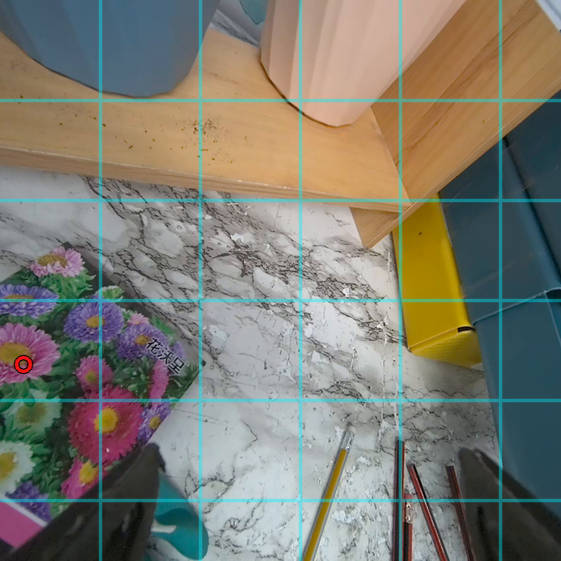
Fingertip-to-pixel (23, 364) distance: 16 centimeters.
